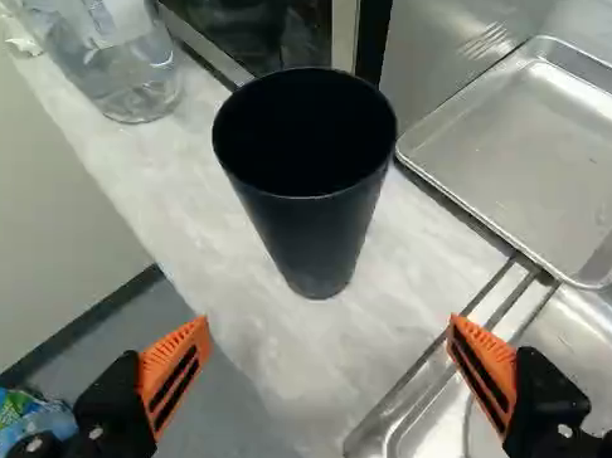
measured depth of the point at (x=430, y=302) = 27.1 centimetres.
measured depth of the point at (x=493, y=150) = 34.4 centimetres.
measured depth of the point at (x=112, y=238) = 93.2 centimetres.
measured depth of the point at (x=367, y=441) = 21.3 centimetres.
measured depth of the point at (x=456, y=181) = 32.6 centimetres.
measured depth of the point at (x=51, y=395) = 98.1 centimetres.
